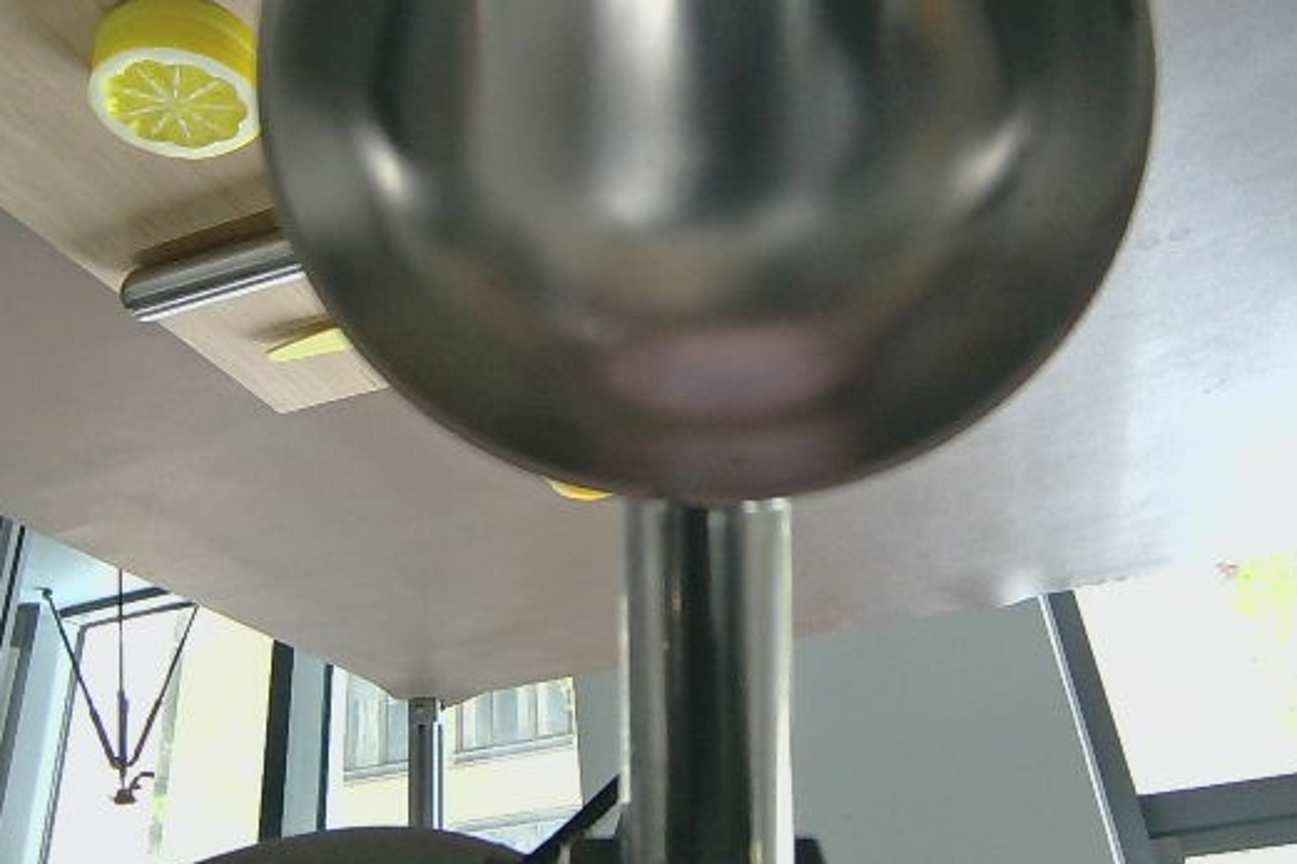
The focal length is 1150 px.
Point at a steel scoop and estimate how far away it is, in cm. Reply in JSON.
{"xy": [705, 38], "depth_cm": 7.6}
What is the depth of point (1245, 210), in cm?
57.8
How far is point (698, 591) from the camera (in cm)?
9.9
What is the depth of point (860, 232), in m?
0.083
